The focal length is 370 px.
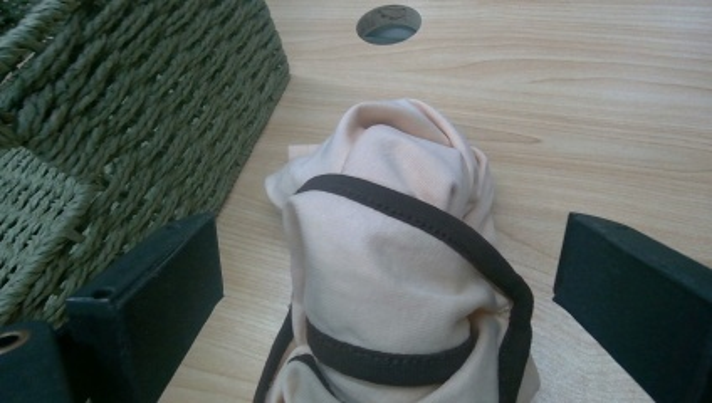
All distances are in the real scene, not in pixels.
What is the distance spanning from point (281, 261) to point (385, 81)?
139mm

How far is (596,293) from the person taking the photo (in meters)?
0.08

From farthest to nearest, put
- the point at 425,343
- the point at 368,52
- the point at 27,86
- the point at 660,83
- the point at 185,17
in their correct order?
the point at 368,52 → the point at 660,83 → the point at 185,17 → the point at 27,86 → the point at 425,343

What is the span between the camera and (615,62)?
0.23m

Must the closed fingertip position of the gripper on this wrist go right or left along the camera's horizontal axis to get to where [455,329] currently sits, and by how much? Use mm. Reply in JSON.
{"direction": "right", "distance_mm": 19}

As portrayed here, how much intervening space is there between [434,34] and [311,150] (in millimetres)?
137

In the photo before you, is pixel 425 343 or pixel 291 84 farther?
pixel 291 84

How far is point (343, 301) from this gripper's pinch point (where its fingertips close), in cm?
2.8

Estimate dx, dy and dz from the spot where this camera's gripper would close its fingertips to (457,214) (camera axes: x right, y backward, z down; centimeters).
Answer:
(2.5, -0.8, -0.2)

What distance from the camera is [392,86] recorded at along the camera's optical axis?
245 millimetres

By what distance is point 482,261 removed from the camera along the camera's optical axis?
11.1 cm

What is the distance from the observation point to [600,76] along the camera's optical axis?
0.726ft

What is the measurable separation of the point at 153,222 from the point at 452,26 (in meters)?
0.24

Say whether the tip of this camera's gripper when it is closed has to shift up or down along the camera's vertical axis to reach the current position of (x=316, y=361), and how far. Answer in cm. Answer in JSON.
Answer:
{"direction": "down", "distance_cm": 4.3}

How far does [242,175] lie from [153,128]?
68 mm

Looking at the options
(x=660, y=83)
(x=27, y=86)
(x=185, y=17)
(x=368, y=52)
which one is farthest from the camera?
(x=368, y=52)

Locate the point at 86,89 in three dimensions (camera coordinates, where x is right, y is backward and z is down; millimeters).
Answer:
(-98, -132, -40)

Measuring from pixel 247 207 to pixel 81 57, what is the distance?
0.350ft

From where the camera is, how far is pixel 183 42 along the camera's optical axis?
169 millimetres

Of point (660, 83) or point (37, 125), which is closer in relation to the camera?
point (37, 125)

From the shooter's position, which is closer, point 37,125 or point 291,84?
point 37,125

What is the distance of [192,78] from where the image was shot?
17.7cm

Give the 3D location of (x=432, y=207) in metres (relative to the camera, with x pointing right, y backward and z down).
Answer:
(0.023, -0.108, 0.002)

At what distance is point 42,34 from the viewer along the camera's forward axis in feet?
0.39

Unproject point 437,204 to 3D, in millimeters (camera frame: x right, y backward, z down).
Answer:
(26, -115, 1)

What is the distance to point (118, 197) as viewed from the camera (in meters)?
0.15

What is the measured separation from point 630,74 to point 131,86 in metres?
0.27
